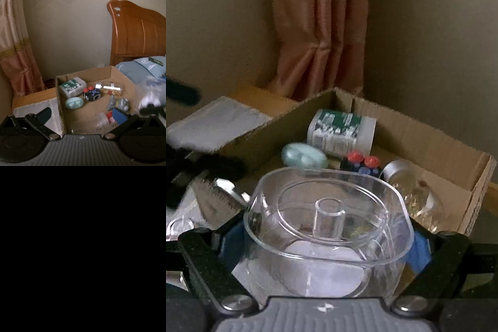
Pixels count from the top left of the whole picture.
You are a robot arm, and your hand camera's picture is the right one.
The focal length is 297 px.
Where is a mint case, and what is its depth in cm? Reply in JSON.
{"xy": [304, 155], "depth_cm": 35.0}
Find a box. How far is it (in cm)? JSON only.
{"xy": [415, 130], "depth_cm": 37.9}
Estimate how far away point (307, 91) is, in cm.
76.5
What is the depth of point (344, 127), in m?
0.38
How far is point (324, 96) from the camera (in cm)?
41.5
